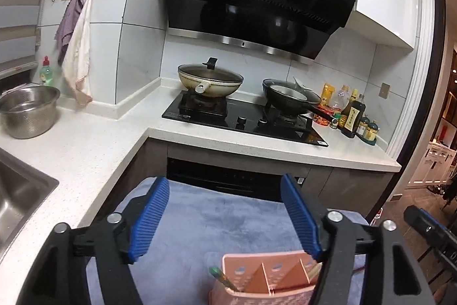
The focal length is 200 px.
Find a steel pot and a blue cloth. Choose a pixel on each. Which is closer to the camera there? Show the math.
Steel pot: at (207, 80), depth ≈ 84.8 cm
Blue cloth: at (203, 225), depth ≈ 42.9 cm
Comparison: 42.9 < 84.8
Closer to the camera: blue cloth
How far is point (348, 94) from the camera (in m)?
1.151
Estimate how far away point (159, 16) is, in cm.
93.1
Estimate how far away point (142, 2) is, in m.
0.674
